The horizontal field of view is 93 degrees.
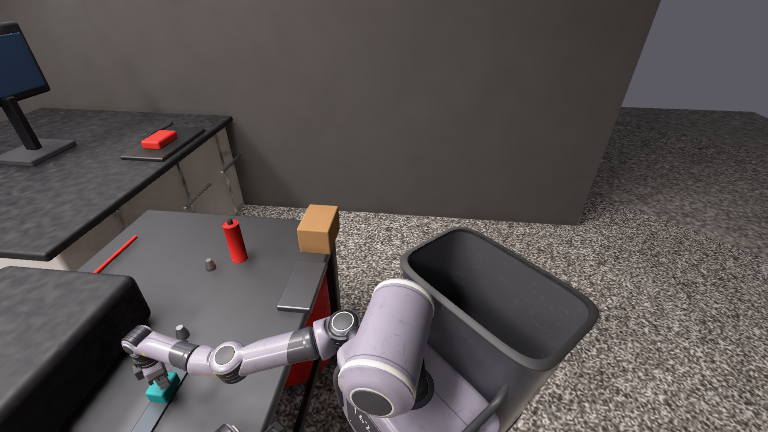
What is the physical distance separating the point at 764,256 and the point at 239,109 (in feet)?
15.006

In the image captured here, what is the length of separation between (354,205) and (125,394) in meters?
2.508

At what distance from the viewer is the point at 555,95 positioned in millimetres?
2756

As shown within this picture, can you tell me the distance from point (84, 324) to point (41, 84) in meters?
2.242

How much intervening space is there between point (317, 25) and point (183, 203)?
1636 mm

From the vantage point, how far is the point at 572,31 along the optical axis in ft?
8.238

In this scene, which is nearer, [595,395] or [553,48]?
[595,395]

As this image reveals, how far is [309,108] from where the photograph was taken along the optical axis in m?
3.017

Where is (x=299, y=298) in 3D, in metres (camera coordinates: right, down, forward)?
(-0.338, 0.330, 1.455)

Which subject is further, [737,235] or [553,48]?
[737,235]

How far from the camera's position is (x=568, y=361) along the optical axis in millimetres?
2205

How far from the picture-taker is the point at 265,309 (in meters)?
1.445

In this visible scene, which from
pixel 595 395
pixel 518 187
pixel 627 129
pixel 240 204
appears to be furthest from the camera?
pixel 627 129

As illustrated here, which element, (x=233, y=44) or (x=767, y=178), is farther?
(x=767, y=178)

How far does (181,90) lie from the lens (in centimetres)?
304.7

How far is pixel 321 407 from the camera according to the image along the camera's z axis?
196.5cm

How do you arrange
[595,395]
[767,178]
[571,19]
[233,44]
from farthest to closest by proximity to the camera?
[767,178] > [233,44] > [571,19] > [595,395]

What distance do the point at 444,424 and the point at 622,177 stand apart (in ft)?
14.596

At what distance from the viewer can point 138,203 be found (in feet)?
7.348

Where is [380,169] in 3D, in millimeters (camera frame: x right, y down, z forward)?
(-31, -418, 3264)

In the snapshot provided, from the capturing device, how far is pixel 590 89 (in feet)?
8.880

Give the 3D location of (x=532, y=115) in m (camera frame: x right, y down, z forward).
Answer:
(1.168, -0.790, 2.857)

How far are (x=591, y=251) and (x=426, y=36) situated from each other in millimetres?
2200
